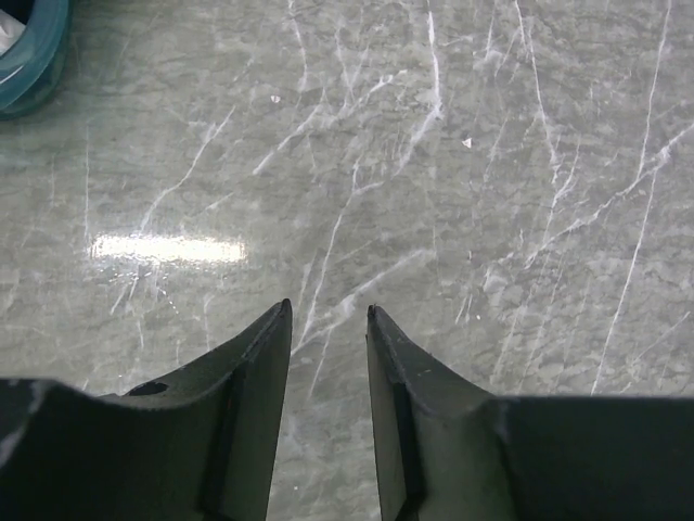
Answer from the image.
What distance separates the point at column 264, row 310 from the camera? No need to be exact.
33 centimeters.
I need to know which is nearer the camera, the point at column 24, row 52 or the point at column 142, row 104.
The point at column 24, row 52.
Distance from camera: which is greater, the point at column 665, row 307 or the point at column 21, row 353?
The point at column 665, row 307.
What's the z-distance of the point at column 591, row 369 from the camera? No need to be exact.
40 centimeters.
